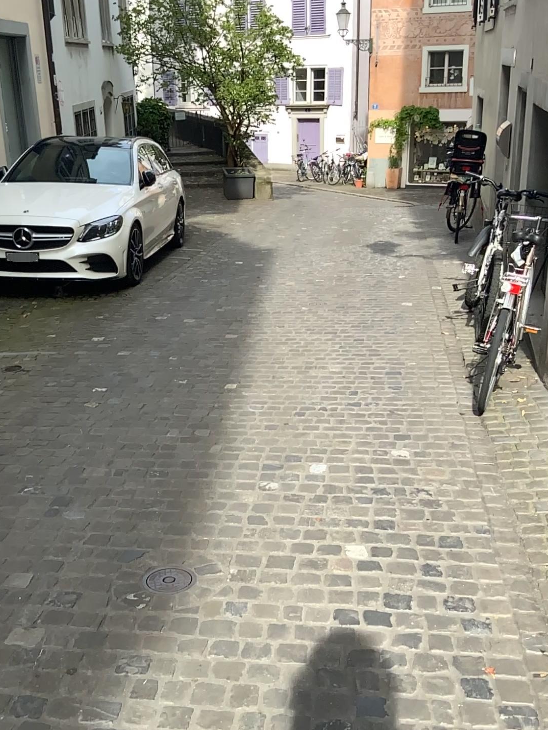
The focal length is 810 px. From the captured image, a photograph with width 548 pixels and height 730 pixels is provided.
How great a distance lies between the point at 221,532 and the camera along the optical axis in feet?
10.2

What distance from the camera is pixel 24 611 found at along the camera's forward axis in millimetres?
2600

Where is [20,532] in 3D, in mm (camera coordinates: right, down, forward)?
(-978, 648, 3102)

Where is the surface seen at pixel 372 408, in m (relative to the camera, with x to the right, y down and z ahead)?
(0.53, 0.23, 4.37)

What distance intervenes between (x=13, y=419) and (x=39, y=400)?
0.95ft

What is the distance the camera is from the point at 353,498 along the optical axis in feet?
11.1

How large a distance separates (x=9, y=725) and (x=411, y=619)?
1.22m

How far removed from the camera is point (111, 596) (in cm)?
269

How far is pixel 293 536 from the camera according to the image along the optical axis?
121 inches

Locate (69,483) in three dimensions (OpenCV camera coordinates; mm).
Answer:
(-898, 522, 3533)

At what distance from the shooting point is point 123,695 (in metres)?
2.23

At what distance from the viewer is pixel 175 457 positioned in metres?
3.79

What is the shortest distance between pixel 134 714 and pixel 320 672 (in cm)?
53

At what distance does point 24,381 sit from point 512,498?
297 centimetres

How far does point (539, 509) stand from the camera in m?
3.23

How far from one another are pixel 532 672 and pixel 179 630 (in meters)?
1.04

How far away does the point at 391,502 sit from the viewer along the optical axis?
3337 millimetres
